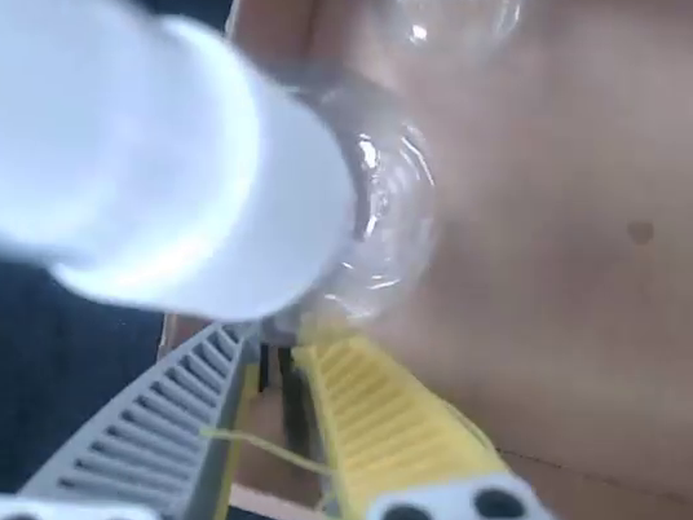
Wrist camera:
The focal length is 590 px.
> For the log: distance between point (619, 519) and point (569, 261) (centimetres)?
They're about 6.2 centimetres apart.
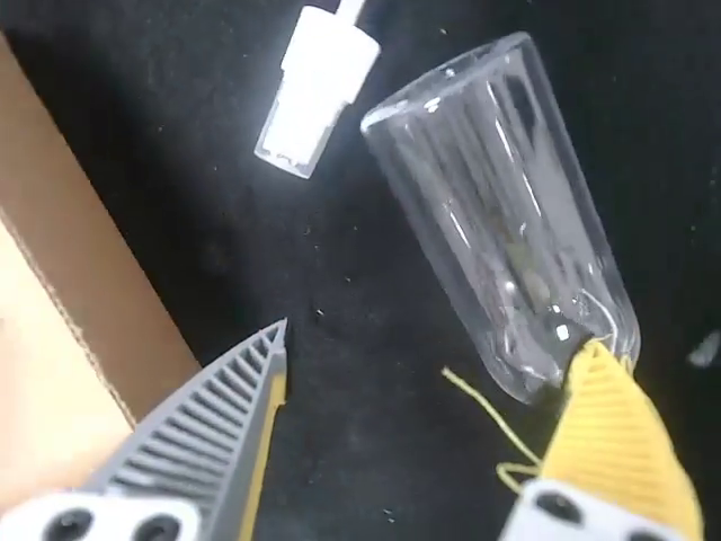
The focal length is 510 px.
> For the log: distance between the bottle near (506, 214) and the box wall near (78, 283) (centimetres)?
They're about 12.0 centimetres apart.
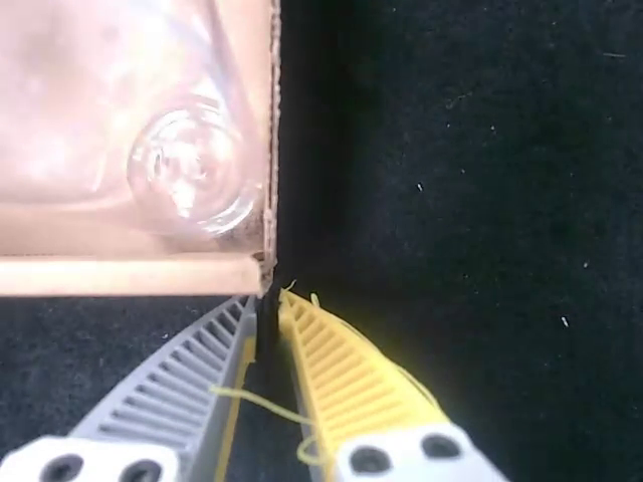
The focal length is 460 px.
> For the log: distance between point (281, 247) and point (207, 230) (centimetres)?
They're about 2.3 centimetres apart.
